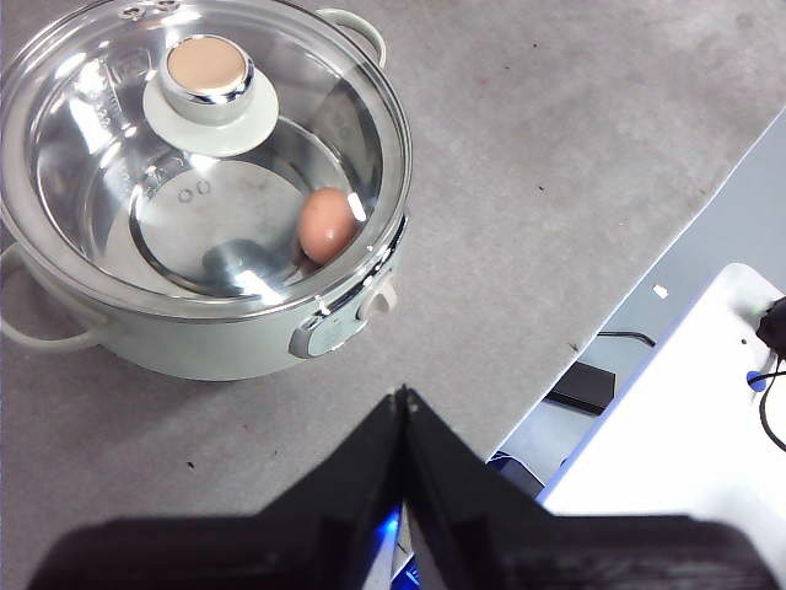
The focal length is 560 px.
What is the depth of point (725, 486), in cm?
46.9
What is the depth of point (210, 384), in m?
0.418
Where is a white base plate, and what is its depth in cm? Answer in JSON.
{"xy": [688, 418], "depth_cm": 48.3}
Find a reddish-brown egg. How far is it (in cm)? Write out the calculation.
Pixel: (326, 224)
Edge pixels: (302, 246), (348, 201)
Size in the image = √((348 - 302)² + (246 - 201)²) = 64 px
Actual size ≈ 4.6 cm
Depth = focal length × actual size / size in the image = 560 × 4.6 / 64 = 40.2 cm
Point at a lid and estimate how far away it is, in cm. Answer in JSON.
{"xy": [147, 209], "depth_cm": 41.8}
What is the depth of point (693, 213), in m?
0.577
